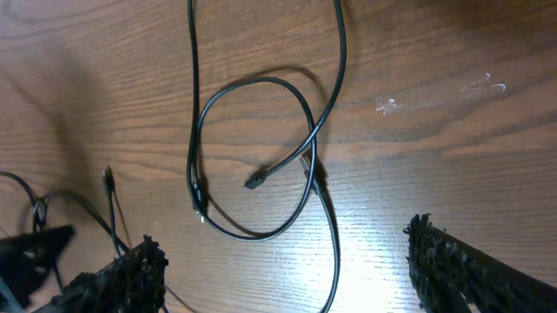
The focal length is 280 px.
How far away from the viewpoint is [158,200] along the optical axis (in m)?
0.327

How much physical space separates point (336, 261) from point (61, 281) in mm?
438

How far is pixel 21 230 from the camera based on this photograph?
451mm

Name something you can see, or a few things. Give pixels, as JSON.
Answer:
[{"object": "black cables", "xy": [195, 78]}]

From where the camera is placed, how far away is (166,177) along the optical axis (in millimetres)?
316

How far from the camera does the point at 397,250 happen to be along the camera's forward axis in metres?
0.235

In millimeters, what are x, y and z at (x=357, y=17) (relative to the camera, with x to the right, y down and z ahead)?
(61, -107, 217)

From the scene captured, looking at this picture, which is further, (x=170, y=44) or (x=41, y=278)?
(x=41, y=278)

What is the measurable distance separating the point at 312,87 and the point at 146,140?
19.9 cm

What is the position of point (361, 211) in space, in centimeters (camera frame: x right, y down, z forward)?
(7.0, 4.7, 24.1)

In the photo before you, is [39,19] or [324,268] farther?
[39,19]

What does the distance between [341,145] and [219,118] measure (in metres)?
0.121

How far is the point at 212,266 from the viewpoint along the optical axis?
12.29 inches

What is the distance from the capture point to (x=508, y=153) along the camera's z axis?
196 mm

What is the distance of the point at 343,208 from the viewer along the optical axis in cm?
24.6

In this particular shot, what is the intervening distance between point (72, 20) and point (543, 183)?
0.484m

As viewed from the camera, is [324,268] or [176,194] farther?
[176,194]

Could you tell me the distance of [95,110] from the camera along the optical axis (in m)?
0.342
